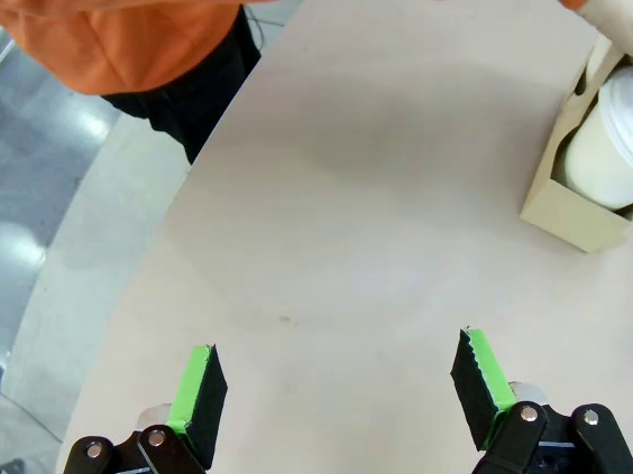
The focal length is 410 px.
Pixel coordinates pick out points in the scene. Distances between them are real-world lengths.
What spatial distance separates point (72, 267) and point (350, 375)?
62.65 inches

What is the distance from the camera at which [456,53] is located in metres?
0.418

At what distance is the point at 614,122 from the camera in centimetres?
20.0

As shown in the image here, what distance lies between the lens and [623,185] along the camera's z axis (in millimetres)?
225

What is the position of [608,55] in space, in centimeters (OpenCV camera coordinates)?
(19.1, -12.1, 19.8)

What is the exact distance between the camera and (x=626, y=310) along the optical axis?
0.310 m

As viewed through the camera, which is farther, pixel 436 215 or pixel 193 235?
pixel 193 235

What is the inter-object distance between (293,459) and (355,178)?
10.89 inches

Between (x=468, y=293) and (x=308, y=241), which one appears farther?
(x=308, y=241)

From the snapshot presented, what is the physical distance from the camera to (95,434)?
1.227 ft

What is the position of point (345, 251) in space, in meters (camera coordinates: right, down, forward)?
(0.027, 0.014, 0.380)

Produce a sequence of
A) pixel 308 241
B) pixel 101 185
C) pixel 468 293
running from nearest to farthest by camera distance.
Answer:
pixel 468 293
pixel 308 241
pixel 101 185

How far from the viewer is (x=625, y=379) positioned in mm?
292

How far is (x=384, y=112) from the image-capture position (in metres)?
0.413

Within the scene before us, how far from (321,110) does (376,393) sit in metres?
0.294

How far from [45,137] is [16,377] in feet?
4.065

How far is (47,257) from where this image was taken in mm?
1571

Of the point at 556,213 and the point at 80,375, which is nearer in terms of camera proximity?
the point at 556,213

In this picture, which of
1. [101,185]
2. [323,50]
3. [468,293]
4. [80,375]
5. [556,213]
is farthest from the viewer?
[101,185]

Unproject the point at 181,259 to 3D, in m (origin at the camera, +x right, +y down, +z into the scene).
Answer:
(-0.141, 0.023, 0.410)

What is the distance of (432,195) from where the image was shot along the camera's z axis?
37.9 centimetres

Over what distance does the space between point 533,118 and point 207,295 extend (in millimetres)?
388

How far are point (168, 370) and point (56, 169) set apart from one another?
5.932 ft
